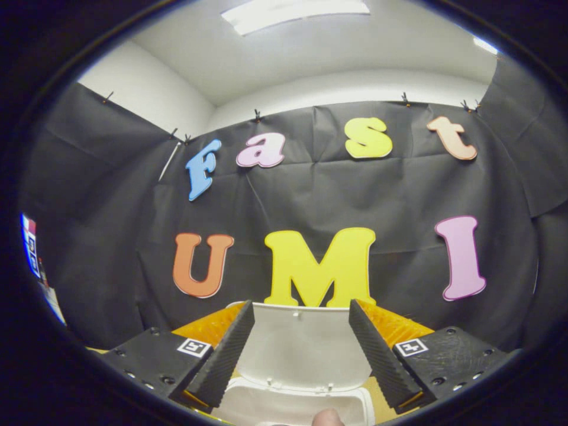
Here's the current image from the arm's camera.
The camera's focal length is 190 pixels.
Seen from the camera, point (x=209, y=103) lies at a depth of 176.9 centimetres.
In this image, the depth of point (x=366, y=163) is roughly 61.4 centimetres.
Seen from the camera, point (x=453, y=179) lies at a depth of 44.3 centimetres.
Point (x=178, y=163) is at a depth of 99.7 centimetres.
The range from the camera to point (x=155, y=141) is 94.4 centimetres.
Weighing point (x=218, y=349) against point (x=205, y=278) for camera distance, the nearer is point (x=218, y=349).
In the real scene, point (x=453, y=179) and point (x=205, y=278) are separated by 101.5 centimetres, point to point.
